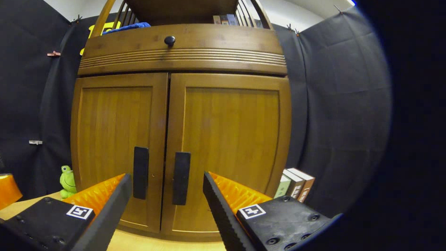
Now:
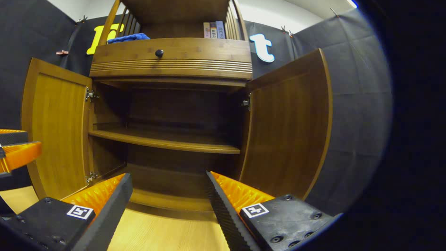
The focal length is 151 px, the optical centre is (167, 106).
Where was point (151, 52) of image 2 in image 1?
[159, 41]
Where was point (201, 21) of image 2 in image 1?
[209, 15]
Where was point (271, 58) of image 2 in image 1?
hidden
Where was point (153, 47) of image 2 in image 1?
[161, 34]
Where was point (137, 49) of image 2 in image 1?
[139, 38]
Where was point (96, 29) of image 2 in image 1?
[91, 28]
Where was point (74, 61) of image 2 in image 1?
[66, 63]
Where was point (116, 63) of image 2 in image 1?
[111, 56]
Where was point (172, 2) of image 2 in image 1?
out of view
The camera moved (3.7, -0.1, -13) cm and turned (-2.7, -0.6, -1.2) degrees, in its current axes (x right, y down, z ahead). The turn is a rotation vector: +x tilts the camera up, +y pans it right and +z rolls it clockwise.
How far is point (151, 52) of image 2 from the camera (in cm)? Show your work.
In image 1: (159, 41)
Lens distortion: too large to triangulate
Depth ≈ 47.2 cm
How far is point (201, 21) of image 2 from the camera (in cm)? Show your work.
In image 1: (209, 15)
Lens distortion: too large to triangulate
Depth ≈ 82.5 cm
